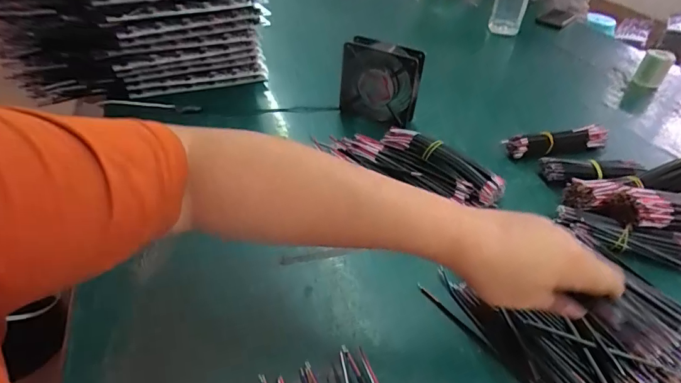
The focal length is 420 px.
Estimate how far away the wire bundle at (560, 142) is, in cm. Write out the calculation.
Opposite edges: (505, 150), (607, 135)
Actual span: about 16.0 cm
Span in the image = sqrt((607 - 505)^2 + (150 - 135)^2) = 103 px
Distance from the camera = focal length * actual span / span in the image = 420 * 16.0 / 103 = 65.2 cm
